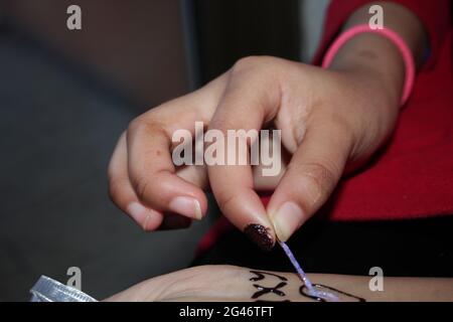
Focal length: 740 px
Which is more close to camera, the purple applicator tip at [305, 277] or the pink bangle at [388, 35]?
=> the purple applicator tip
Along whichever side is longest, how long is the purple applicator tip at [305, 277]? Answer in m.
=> 0.033 meters
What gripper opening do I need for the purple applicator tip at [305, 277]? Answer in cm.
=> 0.3 centimeters
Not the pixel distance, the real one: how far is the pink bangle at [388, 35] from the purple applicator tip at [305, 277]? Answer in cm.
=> 18.1 centimeters
